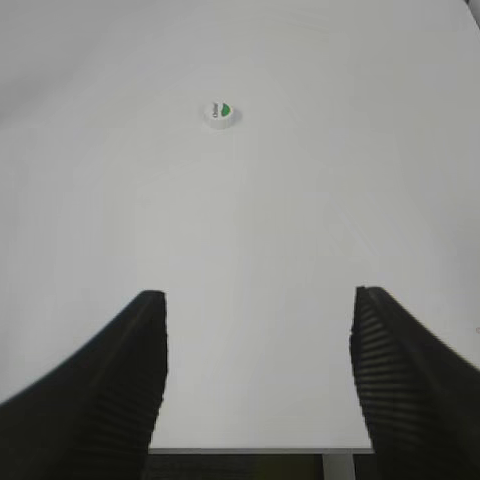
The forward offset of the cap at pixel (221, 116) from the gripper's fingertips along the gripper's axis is 40.5 centimeters.
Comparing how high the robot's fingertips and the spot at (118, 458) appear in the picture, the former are higher.
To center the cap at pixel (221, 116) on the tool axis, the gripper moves 3.5 centimeters left and 3.7 centimeters down.
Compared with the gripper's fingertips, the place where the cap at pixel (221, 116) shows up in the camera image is higher.
